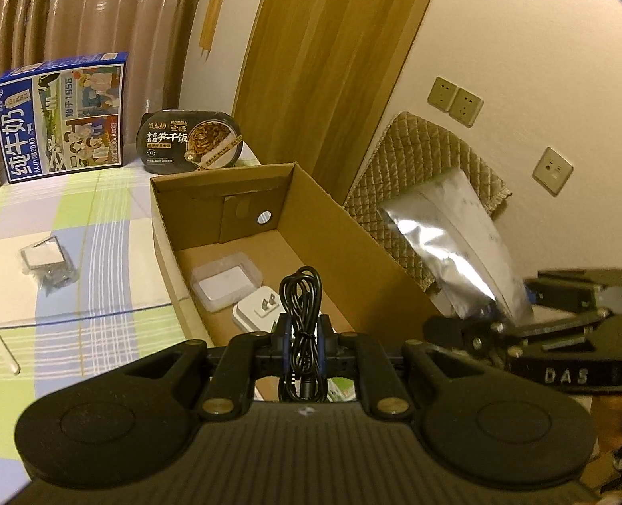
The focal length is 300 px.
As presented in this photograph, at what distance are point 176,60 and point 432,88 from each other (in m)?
1.110

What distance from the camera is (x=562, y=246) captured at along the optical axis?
51.6 centimetres

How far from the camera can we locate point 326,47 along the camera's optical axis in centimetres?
63.5

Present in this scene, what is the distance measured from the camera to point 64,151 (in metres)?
0.400

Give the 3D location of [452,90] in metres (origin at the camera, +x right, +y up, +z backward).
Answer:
(0.397, 0.448, -0.675)

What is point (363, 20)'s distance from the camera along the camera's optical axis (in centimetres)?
60.8

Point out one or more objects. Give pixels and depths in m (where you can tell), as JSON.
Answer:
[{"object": "black cable", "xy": [302, 310]}, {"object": "dark meal tray", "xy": [194, 138], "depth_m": 0.508}, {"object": "white plug adapter", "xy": [258, 314], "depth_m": 0.339}, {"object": "small packet", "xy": [48, 260], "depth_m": 0.276}, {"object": "open cardboard box", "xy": [312, 218], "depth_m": 0.423}, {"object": "clear plastic case", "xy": [226, 282]}]

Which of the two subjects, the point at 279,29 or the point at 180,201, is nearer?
the point at 180,201

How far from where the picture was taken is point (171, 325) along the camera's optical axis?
0.326 meters

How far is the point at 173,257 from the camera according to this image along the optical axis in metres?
0.236

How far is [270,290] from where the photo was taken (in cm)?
36.8

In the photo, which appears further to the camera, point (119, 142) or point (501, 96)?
point (501, 96)

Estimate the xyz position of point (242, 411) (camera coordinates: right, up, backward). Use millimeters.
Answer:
(-15, -36, -59)

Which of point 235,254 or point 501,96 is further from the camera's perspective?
point 501,96

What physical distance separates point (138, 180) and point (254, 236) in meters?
0.262

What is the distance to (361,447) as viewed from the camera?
0.048m

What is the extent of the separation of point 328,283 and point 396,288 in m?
0.121

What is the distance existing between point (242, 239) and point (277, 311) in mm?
162
